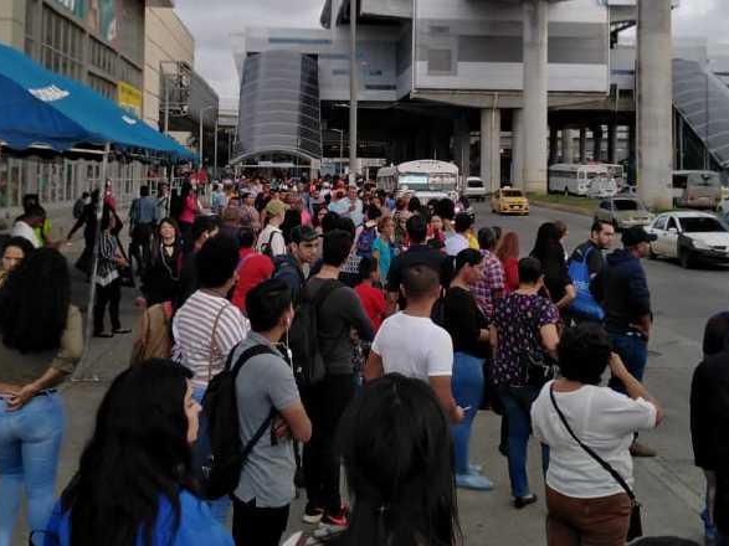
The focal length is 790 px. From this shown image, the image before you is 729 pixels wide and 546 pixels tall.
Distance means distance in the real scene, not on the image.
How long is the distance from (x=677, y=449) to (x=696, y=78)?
261ft

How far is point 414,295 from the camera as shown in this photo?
4.39 m

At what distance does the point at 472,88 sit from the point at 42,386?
70.6 metres

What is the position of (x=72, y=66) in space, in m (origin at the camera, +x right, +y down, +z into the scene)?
(-9.38, -6.65, 25.67)

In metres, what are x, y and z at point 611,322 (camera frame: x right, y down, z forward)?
(2.06, 0.41, 6.58)

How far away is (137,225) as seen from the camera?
575 inches

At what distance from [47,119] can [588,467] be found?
7.12m

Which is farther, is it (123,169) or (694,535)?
(123,169)

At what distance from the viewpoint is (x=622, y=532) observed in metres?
3.46

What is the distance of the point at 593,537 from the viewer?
11.4 ft

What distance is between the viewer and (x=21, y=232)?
906 cm

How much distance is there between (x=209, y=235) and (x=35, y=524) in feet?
13.4

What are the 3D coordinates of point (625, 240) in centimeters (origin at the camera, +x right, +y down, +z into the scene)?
(228, -29, 689)

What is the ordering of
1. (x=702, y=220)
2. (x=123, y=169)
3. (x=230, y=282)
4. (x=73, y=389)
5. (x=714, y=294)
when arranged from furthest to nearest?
(x=123, y=169) → (x=702, y=220) → (x=714, y=294) → (x=73, y=389) → (x=230, y=282)

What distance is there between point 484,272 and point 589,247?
1.47m

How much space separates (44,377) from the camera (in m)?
3.97

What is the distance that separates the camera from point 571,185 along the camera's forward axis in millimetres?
64330

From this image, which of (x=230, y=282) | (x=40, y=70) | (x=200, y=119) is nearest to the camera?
(x=230, y=282)

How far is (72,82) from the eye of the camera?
40.9 feet

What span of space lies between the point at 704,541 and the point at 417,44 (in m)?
69.9

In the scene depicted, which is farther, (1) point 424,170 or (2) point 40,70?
(1) point 424,170

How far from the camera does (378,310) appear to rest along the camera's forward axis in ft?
19.4

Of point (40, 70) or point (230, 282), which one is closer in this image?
point (230, 282)
